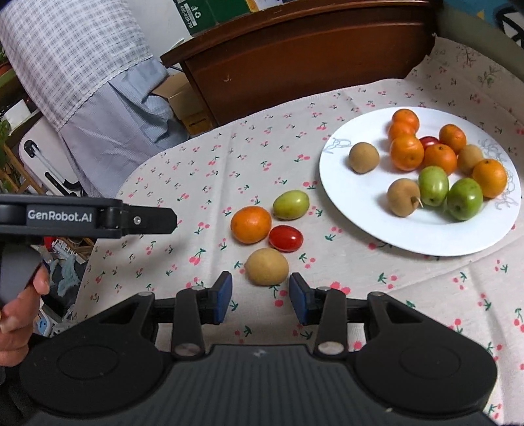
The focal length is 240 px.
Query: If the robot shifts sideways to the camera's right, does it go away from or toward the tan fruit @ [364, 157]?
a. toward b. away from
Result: a
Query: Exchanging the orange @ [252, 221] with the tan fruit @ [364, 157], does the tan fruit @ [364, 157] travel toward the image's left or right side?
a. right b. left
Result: b
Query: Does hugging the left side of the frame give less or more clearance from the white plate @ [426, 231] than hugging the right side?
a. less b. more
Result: b
